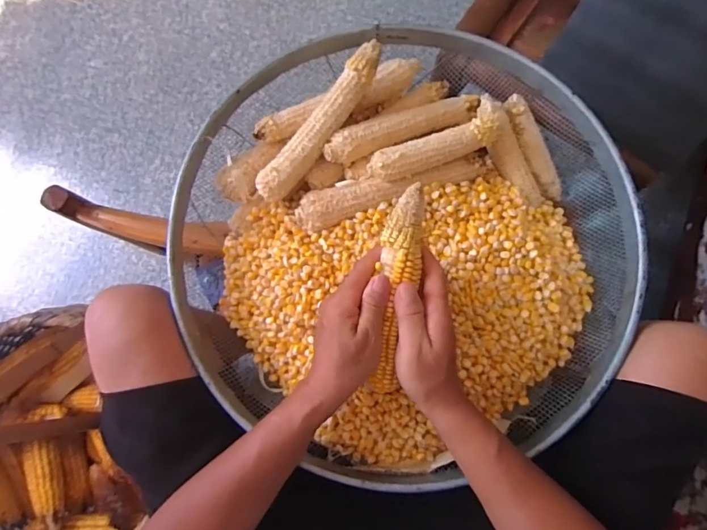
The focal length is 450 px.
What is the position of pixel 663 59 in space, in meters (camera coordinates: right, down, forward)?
(0.406, -0.269, 0.593)

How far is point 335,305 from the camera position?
1.354 ft

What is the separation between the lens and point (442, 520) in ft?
1.530

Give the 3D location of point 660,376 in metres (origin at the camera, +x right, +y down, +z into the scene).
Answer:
(0.301, 0.110, 0.445)

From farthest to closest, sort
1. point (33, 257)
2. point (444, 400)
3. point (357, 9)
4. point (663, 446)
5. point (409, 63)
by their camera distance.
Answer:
point (357, 9)
point (33, 257)
point (409, 63)
point (663, 446)
point (444, 400)

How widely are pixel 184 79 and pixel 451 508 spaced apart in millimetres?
1020

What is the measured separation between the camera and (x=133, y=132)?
3.366 feet

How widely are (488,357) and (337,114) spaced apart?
313 millimetres

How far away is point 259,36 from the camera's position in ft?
3.478

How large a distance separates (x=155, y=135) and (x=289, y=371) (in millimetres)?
754

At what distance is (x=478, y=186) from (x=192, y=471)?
425 mm

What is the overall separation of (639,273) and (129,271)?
904 millimetres

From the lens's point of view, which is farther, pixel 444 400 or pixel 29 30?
pixel 29 30

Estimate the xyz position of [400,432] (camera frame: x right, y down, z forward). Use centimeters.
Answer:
(4.9, 17.3, 47.0)

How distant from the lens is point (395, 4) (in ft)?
3.508

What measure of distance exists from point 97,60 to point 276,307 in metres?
0.923

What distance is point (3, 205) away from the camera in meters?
0.980

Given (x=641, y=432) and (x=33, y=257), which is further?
(x=33, y=257)

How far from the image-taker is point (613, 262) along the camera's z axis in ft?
1.696

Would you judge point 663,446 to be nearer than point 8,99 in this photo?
Yes

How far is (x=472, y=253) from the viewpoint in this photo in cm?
51.4

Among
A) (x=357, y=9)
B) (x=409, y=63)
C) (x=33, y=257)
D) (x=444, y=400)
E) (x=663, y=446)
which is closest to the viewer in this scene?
(x=444, y=400)

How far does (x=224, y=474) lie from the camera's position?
1.322 ft
